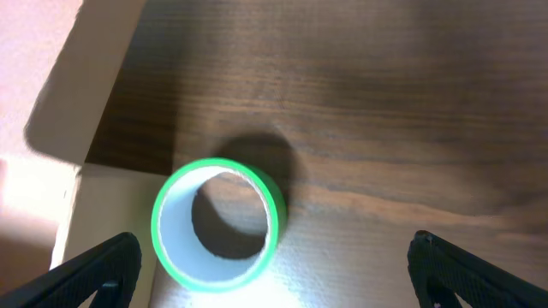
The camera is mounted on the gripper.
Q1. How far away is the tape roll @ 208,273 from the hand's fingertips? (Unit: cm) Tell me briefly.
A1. Estimated at 12 cm.

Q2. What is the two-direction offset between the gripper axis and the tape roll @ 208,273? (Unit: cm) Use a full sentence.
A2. It's 5 cm left and 9 cm down in the gripper's frame.

